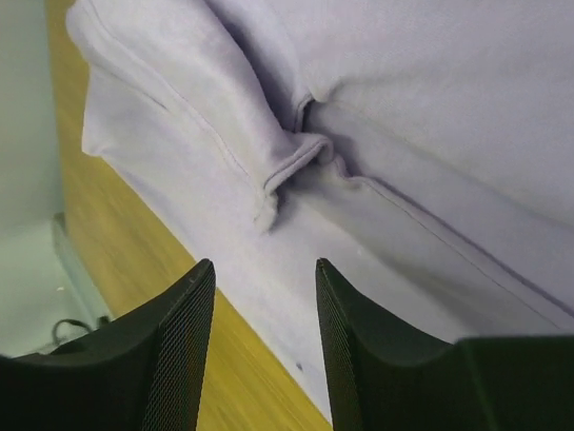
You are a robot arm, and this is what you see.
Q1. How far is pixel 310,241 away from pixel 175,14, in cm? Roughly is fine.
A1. 12

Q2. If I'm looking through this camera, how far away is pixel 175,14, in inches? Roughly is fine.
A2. 7

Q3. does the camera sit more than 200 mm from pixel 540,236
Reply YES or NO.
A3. NO

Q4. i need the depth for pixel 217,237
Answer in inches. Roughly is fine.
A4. 10

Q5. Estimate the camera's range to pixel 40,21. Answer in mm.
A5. 437

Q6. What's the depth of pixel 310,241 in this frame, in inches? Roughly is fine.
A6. 7

